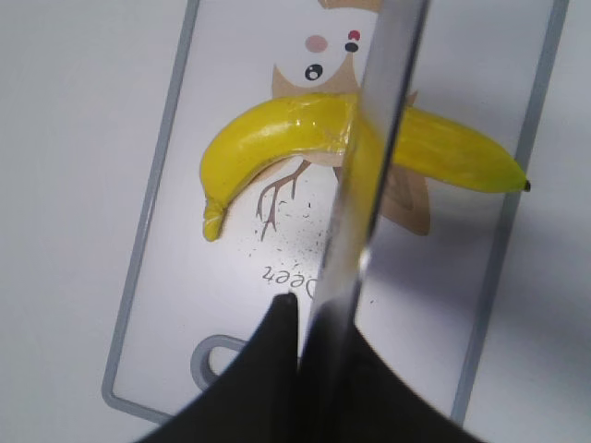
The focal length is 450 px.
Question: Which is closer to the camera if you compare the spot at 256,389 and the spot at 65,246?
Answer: the spot at 256,389

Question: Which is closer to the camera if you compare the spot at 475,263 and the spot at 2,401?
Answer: the spot at 475,263

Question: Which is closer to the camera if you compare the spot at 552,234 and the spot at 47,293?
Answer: the spot at 552,234

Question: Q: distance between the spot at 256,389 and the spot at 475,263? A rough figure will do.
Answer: around 0.22 m

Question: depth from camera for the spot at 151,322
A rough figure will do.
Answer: around 0.30 m

